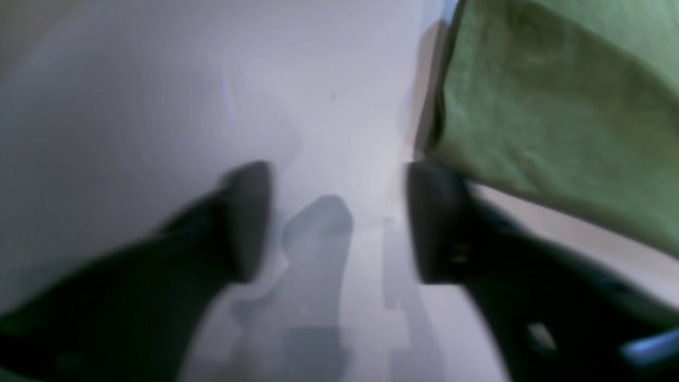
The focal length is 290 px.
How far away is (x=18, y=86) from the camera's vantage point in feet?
0.449

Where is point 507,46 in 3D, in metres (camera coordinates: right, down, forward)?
(0.107, -0.097, 0.188)

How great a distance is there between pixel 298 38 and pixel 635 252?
26.1cm

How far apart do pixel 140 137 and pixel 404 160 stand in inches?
5.45

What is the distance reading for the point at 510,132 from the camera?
0.182m

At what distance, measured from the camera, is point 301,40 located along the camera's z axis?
16.5 cm

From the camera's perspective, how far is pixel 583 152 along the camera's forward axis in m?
0.193

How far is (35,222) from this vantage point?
5.13 inches

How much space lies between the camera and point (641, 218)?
7.80 inches

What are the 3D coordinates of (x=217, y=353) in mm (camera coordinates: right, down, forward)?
(-61, 77, 137)

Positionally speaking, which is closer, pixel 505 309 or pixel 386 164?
pixel 505 309

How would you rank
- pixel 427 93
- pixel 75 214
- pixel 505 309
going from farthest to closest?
pixel 427 93, pixel 75 214, pixel 505 309

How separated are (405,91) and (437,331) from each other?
13.9 cm

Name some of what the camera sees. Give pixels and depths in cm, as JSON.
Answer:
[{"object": "t-shirt", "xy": [557, 118], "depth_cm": 19.0}]

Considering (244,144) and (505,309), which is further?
(244,144)

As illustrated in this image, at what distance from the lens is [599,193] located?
0.193 m

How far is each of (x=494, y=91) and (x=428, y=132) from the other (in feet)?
0.187

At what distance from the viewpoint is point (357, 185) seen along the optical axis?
15.9cm
